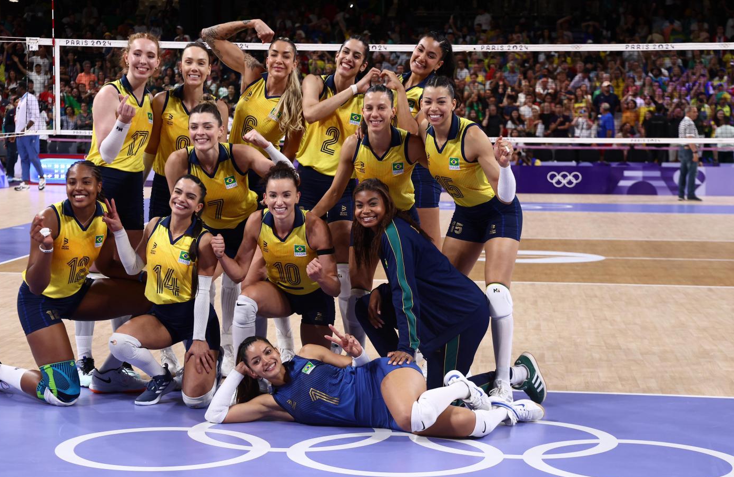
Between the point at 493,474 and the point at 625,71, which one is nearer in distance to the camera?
the point at 493,474

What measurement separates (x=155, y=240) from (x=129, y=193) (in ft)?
3.08

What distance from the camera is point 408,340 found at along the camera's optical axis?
4597 millimetres

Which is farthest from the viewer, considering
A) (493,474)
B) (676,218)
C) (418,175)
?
(676,218)

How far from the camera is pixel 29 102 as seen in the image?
16.5m

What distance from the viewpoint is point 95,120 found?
5996 mm

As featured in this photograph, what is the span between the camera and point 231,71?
19.4 m

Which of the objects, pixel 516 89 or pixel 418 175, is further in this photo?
pixel 516 89

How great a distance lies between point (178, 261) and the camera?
5.15 m

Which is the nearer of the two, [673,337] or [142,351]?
[142,351]

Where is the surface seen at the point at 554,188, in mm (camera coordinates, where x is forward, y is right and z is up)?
(19056, 3959, 1044)

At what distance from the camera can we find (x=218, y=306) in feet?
24.0

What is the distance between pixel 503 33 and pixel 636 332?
55.5 feet

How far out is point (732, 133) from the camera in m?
17.7

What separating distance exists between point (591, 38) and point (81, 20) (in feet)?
43.6

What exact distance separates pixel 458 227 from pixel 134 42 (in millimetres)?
2399

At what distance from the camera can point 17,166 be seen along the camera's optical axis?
20039 millimetres

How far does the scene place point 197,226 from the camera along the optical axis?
208 inches

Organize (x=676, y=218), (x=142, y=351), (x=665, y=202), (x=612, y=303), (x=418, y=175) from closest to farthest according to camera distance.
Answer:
(x=142, y=351)
(x=418, y=175)
(x=612, y=303)
(x=676, y=218)
(x=665, y=202)

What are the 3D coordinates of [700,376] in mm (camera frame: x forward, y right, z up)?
(5684, 2094, -863)

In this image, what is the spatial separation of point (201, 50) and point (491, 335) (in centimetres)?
300

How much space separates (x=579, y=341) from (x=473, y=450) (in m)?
2.53

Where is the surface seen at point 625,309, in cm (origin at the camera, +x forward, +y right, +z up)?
(769, 220, -60)
